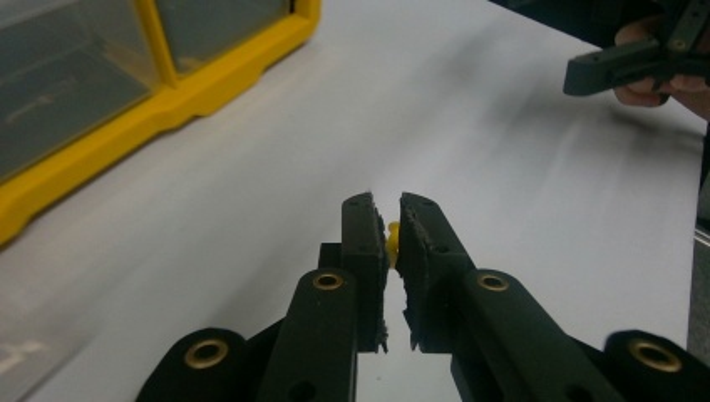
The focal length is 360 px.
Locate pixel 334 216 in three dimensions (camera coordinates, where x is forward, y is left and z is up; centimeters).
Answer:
(21.3, 1.2, -0.9)

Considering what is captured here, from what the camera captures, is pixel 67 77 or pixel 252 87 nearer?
pixel 67 77

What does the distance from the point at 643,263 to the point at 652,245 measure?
1.9 cm

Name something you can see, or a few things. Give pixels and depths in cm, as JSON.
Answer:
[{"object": "worktop", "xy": [518, 193], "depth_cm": 24.4}]

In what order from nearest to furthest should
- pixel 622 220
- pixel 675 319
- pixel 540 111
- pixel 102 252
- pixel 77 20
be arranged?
1. pixel 77 20
2. pixel 102 252
3. pixel 675 319
4. pixel 622 220
5. pixel 540 111

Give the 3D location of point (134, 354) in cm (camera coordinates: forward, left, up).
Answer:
(15.8, 9.7, -6.7)

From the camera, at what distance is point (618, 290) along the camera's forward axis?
21.2 centimetres

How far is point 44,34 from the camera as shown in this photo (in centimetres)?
15.1

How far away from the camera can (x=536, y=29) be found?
379mm

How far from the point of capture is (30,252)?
0.580 ft

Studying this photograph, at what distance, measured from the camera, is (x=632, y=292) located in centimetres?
21.2

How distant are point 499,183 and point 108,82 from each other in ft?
0.785

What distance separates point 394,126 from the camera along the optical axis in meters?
0.264

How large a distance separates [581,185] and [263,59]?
24.4cm

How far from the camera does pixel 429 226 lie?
0.080 metres

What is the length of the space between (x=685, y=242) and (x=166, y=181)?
33.3cm

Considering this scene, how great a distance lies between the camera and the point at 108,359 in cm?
15.6
